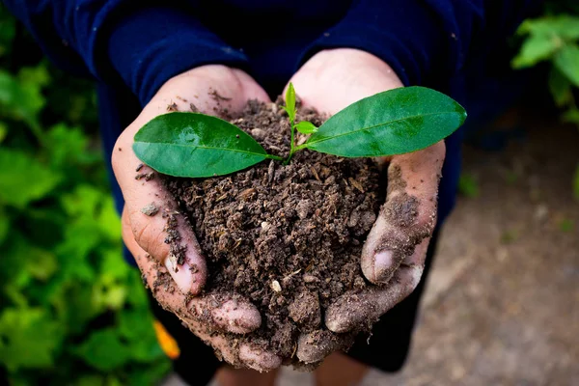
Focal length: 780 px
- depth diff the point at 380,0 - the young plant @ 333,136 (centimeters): 6
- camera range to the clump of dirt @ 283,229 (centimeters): 37
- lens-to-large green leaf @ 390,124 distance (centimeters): 37
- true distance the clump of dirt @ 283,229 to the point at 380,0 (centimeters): 15
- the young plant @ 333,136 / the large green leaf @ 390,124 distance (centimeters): 3
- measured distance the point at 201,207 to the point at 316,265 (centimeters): 6
